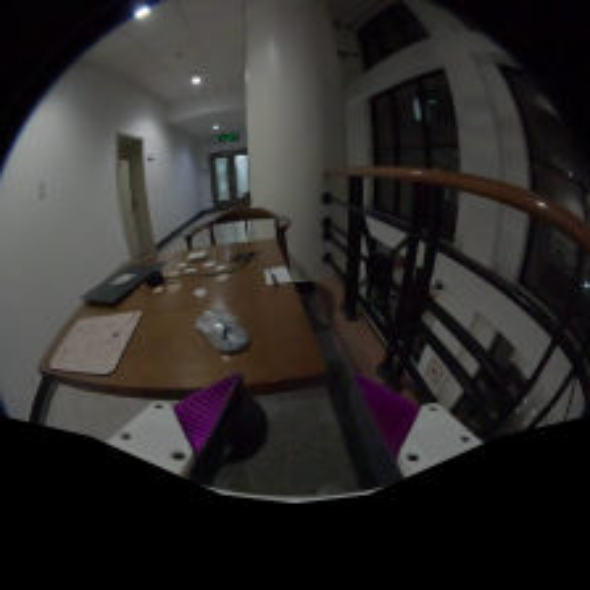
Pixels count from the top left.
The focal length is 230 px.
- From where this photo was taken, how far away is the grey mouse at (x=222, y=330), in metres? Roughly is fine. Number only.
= 0.37
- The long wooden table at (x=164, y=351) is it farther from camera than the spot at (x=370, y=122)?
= No.
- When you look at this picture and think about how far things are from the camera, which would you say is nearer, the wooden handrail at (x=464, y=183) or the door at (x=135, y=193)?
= wooden handrail
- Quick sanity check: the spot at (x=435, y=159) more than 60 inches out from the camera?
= Yes.
